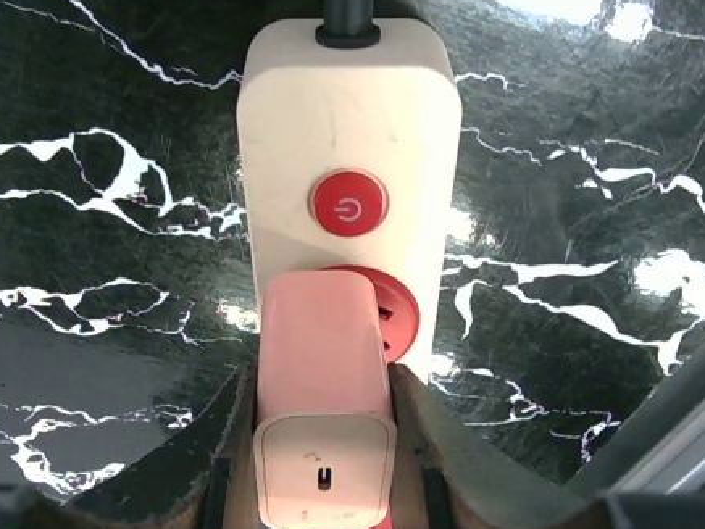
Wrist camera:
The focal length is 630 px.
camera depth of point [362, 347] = 130 millimeters
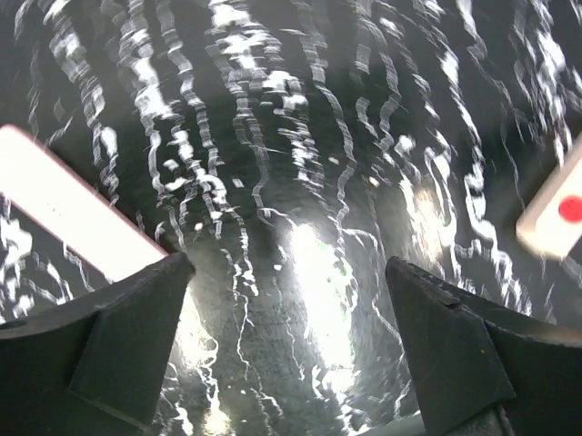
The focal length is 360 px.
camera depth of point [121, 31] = 353 millimeters
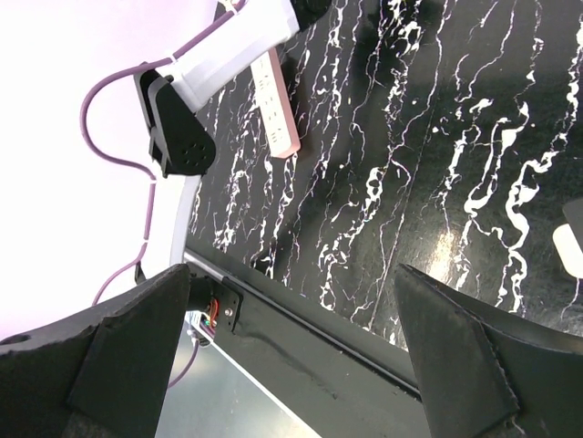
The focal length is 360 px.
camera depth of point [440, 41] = 423 millimeters
